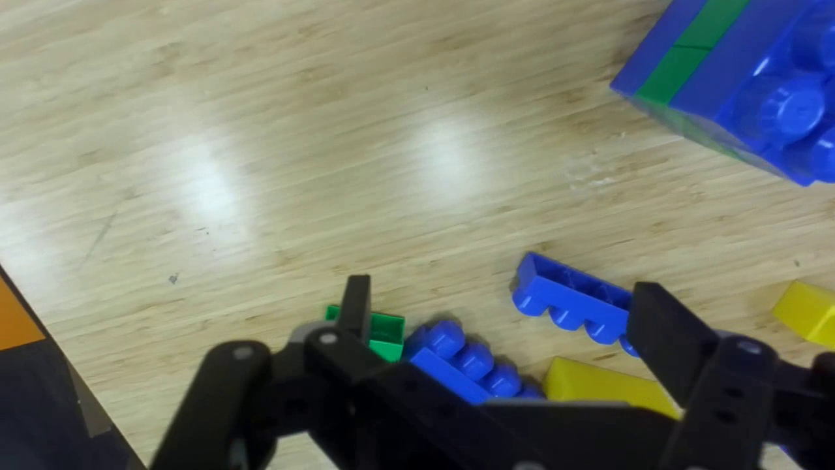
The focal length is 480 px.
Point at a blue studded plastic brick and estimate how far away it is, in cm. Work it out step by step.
Pixel: (584, 302)
Opposite edges: (570, 330), (590, 275)
Apparent size = √((590 − 570)² + (330 − 275)²) = 59 px
Actual size ≈ 4.5 cm
Depth = focal length × actual size ÷ apparent size = 480 × 4.5 ÷ 59 = 36.6 cm
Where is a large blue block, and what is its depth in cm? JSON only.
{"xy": [648, 46], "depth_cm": 28.3}
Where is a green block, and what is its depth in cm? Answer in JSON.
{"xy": [387, 324], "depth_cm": 37.9}
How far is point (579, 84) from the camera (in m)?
0.312
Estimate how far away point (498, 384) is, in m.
0.380
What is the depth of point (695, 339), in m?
0.126
